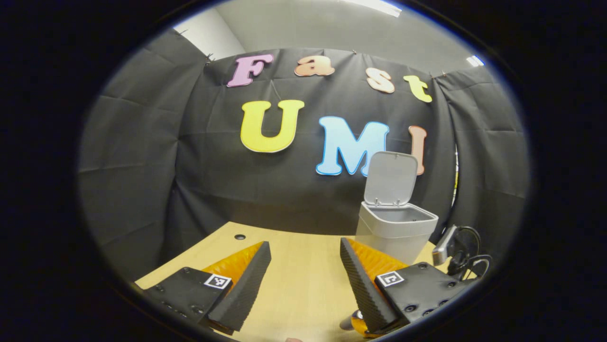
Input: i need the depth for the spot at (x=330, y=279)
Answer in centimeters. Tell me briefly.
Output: 38.4 centimetres from the camera.
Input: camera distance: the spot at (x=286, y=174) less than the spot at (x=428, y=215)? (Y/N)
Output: N
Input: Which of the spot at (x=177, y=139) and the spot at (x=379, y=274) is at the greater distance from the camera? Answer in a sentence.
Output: It's the spot at (x=177, y=139).
